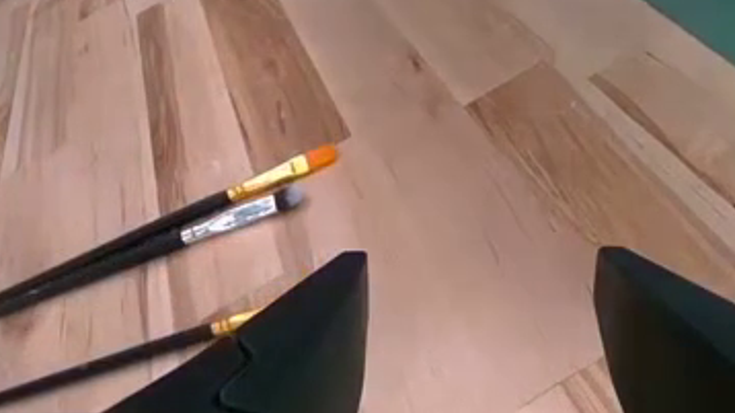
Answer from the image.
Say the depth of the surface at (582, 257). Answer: 19.6 centimeters
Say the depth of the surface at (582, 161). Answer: 21.8 centimeters
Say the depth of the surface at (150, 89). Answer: 37.1 centimeters
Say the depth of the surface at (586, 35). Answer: 25.7 centimeters
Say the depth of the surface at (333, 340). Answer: 8.1 centimeters
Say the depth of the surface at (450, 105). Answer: 26.3 centimeters
